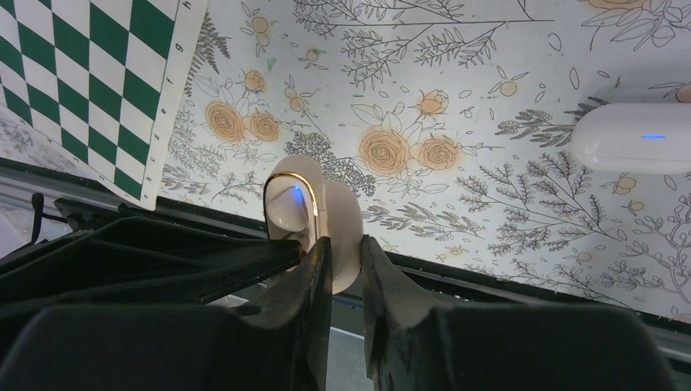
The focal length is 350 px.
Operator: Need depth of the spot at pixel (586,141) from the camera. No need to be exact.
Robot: around 20 cm
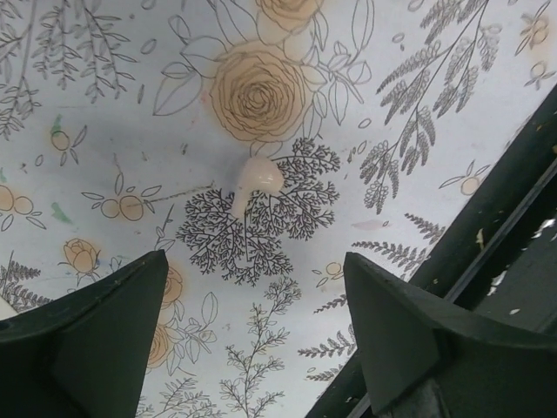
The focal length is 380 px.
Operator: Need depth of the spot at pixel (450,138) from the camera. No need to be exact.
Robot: around 17 cm
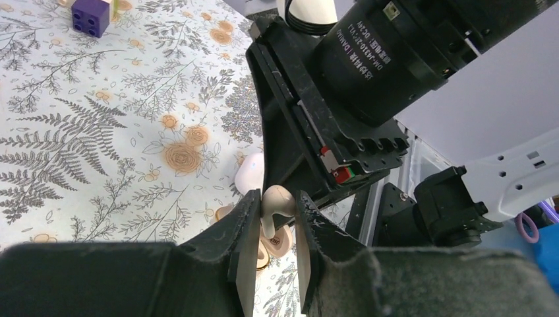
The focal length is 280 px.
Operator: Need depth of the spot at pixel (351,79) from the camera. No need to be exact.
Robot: around 13 cm
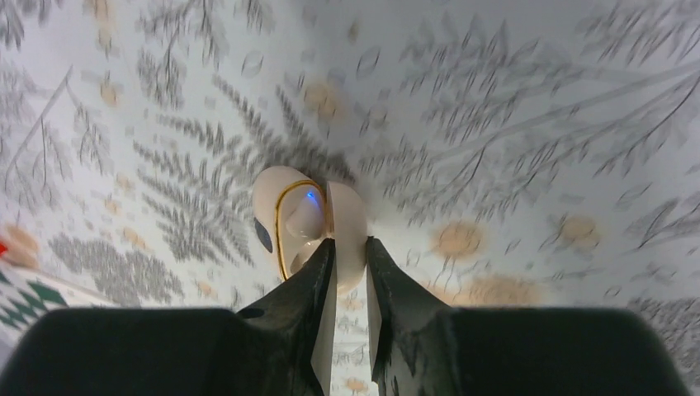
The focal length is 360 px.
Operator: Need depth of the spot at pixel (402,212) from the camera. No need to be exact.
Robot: around 15 cm
